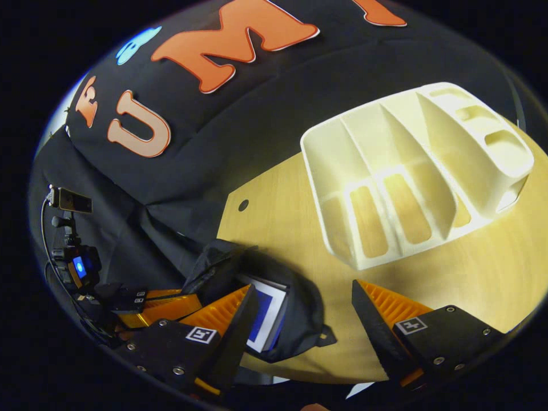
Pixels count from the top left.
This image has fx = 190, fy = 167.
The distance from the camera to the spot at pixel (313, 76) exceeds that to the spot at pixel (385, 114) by 114 mm.
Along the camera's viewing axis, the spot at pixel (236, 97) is 423 mm out.
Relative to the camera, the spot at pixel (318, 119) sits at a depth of 494 mm.
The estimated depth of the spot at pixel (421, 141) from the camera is 265 mm.
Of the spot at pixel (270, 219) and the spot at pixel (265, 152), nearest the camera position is the spot at pixel (270, 219).
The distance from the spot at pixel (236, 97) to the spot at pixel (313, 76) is 220 mm.
